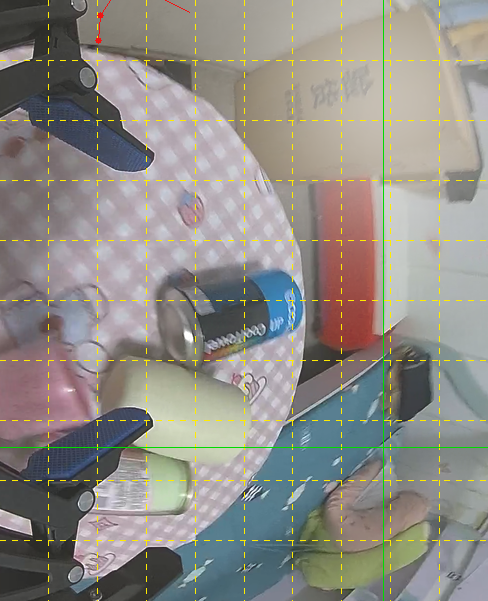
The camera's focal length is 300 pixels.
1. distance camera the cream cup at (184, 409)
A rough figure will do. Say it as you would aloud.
twenty centimetres
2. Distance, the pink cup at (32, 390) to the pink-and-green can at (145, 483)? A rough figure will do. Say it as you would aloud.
eleven centimetres
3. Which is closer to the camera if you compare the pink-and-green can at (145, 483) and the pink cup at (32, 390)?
the pink cup
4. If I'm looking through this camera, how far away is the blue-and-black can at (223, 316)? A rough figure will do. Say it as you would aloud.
twenty-two centimetres
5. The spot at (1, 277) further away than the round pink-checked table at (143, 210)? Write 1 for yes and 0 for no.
0
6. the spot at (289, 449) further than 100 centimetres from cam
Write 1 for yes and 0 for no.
0
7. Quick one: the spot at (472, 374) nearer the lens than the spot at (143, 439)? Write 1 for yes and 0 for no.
0
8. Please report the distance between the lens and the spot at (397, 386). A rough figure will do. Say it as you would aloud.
one hundred twenty-one centimetres
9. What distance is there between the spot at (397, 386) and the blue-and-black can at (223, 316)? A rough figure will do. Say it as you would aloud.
one hundred twenty-seven centimetres
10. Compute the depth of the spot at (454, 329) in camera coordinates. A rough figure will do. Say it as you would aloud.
one hundred nineteen centimetres
